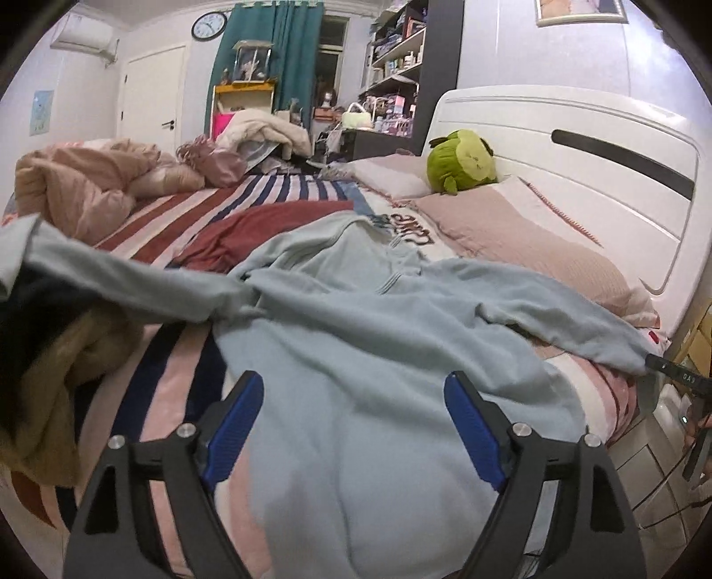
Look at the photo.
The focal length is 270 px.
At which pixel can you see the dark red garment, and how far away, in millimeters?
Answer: (249, 232), 415 millimeters
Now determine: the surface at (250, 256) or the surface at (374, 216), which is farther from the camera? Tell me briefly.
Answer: The more distant is the surface at (374, 216).
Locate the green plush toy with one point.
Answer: (461, 163)
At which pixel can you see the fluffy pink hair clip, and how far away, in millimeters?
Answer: This image doesn't seem to have a fluffy pink hair clip in it.
